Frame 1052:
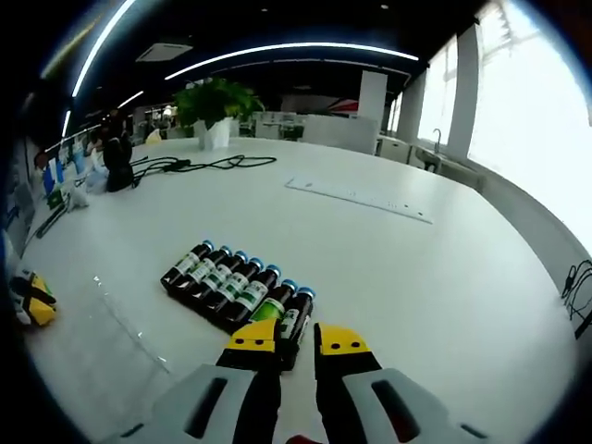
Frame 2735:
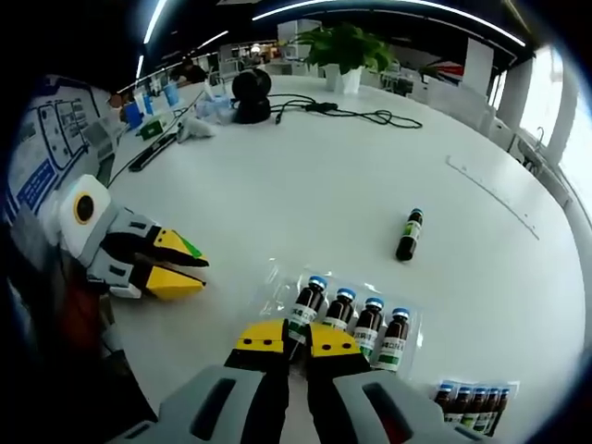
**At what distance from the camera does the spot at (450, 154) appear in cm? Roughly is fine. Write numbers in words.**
Thirty-four centimetres

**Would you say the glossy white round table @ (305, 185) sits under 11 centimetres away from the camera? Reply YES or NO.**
NO

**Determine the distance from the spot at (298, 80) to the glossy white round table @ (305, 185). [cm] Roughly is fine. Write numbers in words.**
Ninety-eight centimetres

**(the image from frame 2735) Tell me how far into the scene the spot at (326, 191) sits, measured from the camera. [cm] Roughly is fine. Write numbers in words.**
Twenty-five centimetres

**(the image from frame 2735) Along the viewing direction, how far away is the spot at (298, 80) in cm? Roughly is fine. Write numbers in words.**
Eighty-six centimetres

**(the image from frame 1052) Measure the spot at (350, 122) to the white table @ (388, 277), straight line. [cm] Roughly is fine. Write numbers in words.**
One hundred twenty centimetres

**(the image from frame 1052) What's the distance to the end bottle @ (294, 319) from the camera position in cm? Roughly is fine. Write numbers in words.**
Twelve centimetres

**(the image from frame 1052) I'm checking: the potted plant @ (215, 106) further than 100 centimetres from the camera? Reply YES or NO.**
NO

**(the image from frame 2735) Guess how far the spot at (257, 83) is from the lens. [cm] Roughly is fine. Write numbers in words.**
Thirty-four centimetres

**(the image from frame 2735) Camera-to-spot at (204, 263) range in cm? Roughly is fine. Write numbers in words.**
Fifteen centimetres

